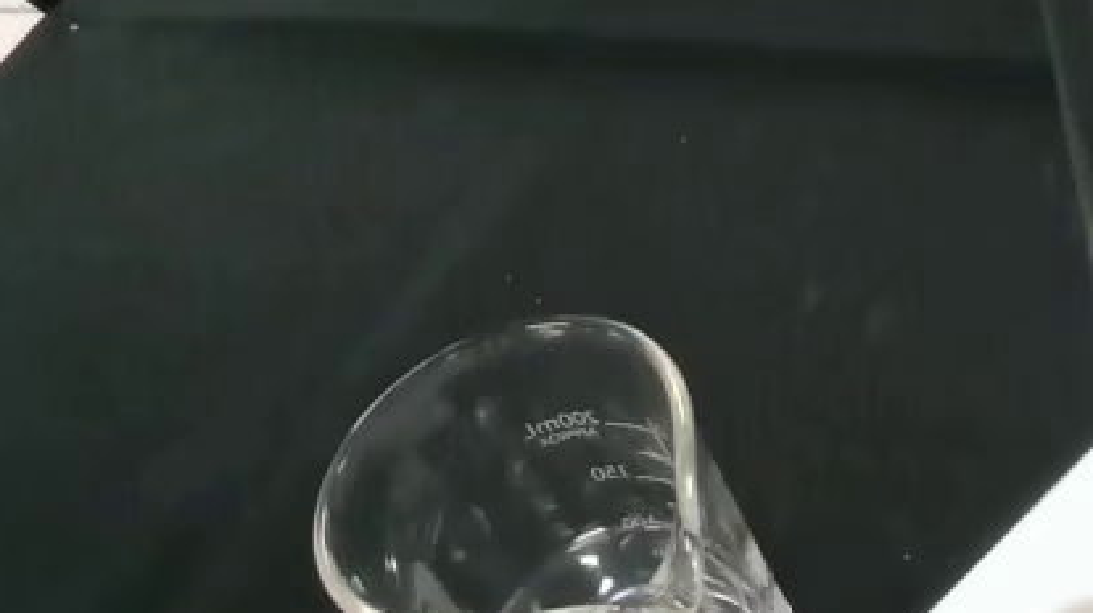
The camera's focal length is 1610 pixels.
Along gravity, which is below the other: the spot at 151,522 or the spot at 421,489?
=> The spot at 151,522.
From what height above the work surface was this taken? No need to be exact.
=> About 11 inches.
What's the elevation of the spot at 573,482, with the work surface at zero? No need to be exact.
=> About 2 inches.
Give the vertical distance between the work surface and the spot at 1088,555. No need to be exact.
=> About 4 inches.
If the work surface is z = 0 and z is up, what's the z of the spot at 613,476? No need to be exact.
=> About 2 inches.
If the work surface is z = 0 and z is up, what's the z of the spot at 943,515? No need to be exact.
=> About 0 inches.
